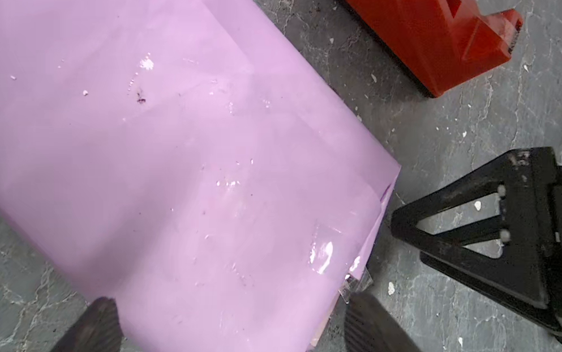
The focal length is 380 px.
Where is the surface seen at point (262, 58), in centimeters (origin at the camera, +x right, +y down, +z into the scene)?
(-0.9, -5.1, 16.9)

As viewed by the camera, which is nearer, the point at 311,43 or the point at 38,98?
the point at 38,98

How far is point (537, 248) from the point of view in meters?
0.197

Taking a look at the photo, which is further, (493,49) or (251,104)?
(493,49)

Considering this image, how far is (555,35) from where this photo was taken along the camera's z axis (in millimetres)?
440

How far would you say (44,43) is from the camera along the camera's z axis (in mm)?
123

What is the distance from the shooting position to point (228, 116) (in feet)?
0.516

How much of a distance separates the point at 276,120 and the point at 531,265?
0.427 ft

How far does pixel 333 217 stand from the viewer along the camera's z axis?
17.7 centimetres

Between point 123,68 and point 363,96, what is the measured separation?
20.3 cm

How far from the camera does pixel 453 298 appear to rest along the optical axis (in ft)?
1.062

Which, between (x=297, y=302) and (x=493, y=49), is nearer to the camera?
(x=297, y=302)

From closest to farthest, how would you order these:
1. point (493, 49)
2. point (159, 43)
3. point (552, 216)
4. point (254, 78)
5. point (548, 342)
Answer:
point (159, 43)
point (254, 78)
point (552, 216)
point (493, 49)
point (548, 342)

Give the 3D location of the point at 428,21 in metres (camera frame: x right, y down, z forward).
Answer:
(0.104, -0.105, 0.273)

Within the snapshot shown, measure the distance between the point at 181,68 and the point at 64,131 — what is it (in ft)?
0.163

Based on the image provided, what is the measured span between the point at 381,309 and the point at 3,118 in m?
0.127

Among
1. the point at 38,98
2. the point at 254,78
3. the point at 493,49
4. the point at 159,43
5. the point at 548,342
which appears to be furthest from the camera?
the point at 548,342

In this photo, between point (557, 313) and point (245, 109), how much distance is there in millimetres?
173

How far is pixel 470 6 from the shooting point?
28.8 cm

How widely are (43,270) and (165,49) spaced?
0.412ft

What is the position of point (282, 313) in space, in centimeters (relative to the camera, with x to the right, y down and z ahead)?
(-0.1, 4.9, 16.3)

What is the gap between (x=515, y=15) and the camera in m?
0.285

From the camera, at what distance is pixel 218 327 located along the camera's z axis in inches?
5.96
